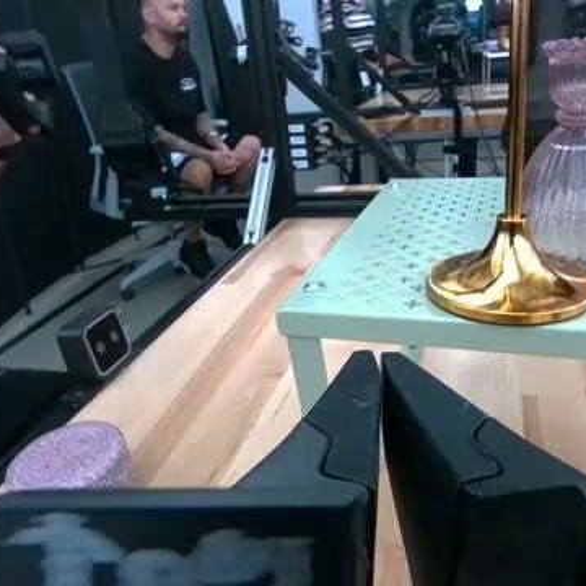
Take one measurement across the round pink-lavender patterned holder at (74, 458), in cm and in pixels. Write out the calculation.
Physical size ≈ 6.2 cm
Opposite edges: (14, 457), (128, 454)
Apparent size = √((128 − 14)² + (457 − 454)²) = 114 px
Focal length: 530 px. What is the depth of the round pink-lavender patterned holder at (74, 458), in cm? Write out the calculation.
Distance = focal length × physical size / apparent size = 530 × 6.2 / 114 = 28.8 cm
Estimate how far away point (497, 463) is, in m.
0.06
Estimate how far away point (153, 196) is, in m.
0.87
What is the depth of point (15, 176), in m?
2.53
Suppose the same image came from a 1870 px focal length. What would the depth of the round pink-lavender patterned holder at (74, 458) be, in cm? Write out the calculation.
Distance = focal length × physical size / apparent size = 1870 × 6.2 / 114 = 101.7 cm
